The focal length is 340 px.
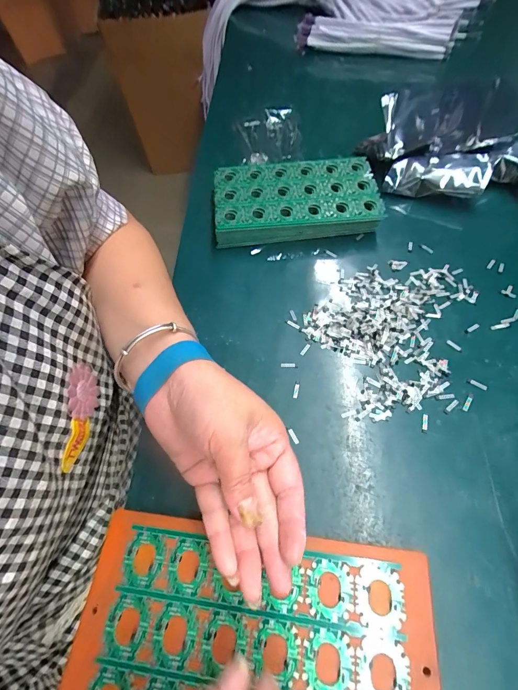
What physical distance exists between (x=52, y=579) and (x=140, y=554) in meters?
0.07

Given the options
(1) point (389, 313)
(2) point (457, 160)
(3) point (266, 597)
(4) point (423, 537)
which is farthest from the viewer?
(2) point (457, 160)

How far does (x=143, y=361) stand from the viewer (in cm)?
24.6

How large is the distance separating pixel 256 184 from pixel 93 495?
39.6 cm

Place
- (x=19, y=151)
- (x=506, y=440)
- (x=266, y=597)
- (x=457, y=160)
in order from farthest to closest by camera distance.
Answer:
1. (x=457, y=160)
2. (x=506, y=440)
3. (x=266, y=597)
4. (x=19, y=151)

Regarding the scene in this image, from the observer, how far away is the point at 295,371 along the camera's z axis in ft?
1.12

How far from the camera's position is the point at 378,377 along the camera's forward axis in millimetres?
331

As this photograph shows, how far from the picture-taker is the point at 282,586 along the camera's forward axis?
19.9cm

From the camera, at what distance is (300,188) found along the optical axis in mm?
434

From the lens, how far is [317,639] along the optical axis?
0.22m

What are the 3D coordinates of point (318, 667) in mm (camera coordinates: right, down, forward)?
(38, 206, 216)

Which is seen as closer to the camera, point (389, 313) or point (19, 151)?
point (19, 151)

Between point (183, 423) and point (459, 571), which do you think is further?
point (459, 571)

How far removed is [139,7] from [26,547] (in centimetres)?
147.8

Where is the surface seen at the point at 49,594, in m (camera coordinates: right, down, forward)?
(-0.160, 0.191, 0.259)

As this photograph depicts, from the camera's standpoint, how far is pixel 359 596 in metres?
0.23

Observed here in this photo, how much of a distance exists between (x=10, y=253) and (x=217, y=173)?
0.33m

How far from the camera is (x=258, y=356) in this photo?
1.160 feet

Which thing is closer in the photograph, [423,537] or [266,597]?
[266,597]

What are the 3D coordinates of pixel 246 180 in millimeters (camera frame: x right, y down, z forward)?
(-17, -215, 444)

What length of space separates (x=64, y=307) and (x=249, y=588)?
20.7cm

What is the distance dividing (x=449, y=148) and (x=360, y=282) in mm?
272

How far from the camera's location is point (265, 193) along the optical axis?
42.8 cm
